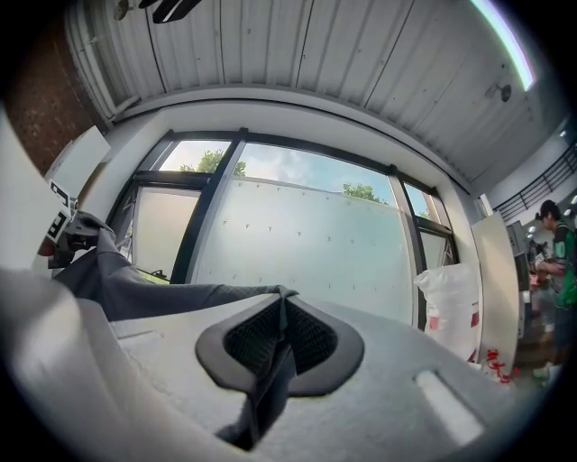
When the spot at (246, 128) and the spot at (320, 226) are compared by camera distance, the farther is the spot at (246, 128).
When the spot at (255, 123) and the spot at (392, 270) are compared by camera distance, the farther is the spot at (255, 123).
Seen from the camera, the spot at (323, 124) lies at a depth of 100.2 centimeters.
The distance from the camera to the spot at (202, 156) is 104.2 centimeters.
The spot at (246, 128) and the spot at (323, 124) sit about 71.7 centimeters from each other.
